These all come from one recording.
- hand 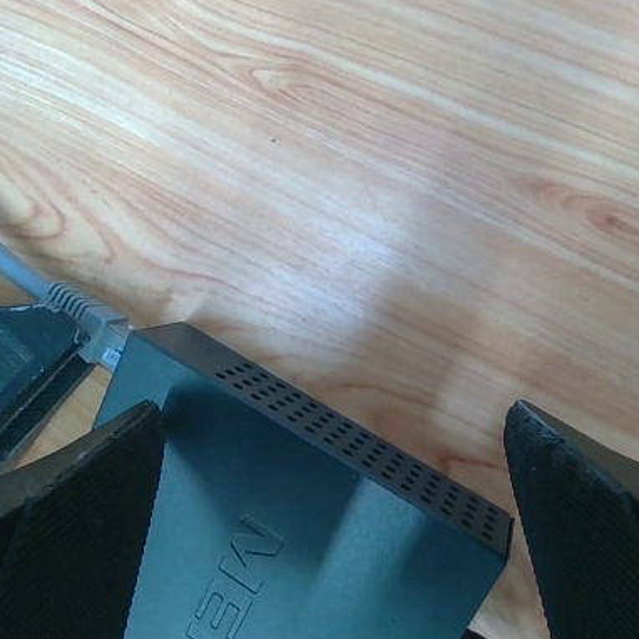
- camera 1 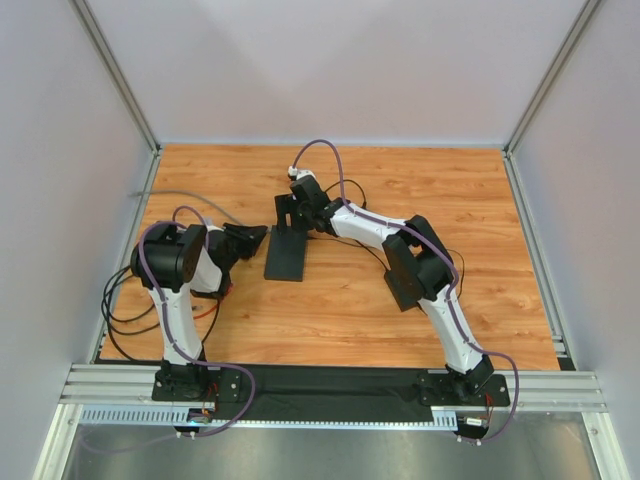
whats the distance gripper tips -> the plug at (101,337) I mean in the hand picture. The plug at (101,337) is located 0.06 m from the end effector's fingertips.
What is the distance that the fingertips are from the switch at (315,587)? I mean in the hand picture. The switch at (315,587) sits 0.04 m from the gripper's fingertips.
